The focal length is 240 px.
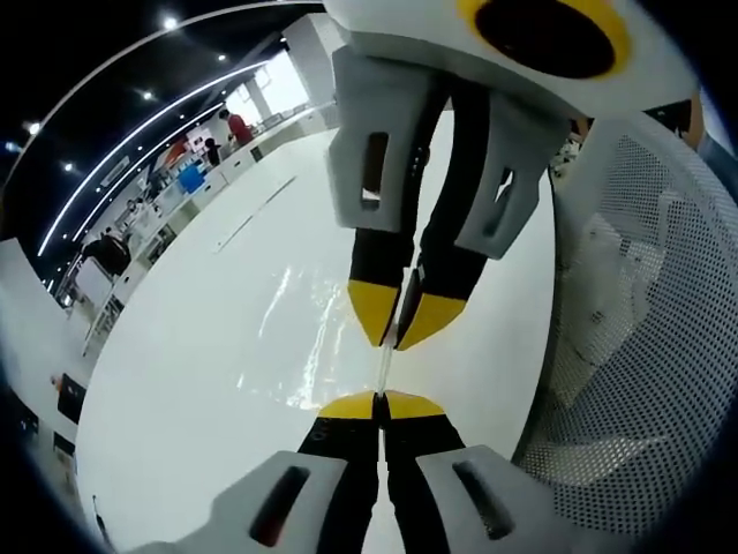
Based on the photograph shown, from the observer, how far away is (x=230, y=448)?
169 mm

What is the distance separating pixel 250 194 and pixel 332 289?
1.855 ft

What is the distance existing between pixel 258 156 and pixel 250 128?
158.9cm

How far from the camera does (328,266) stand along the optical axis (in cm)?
29.6

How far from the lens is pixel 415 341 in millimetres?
127

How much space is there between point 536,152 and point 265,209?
0.547 meters

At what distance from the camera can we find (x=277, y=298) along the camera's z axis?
288mm

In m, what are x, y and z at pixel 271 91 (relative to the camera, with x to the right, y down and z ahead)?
(-2.304, -4.181, 3.917)

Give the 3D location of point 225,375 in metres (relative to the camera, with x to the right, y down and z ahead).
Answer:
(-0.175, 0.114, 0.232)

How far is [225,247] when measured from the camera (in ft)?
1.495

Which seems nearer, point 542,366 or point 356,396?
point 356,396

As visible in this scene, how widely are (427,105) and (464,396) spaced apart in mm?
175

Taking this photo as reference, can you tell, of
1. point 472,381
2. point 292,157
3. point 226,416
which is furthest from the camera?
point 292,157

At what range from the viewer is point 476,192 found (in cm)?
8.0

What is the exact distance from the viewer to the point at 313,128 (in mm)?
2776

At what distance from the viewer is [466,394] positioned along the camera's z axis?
15.5 centimetres

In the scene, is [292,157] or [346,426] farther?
[292,157]

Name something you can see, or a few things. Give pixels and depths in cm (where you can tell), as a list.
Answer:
- white table [196, 404]: 21.3 cm
- white perforated mesh basket [646, 323]
- clear plastic zip bag [302, 346]
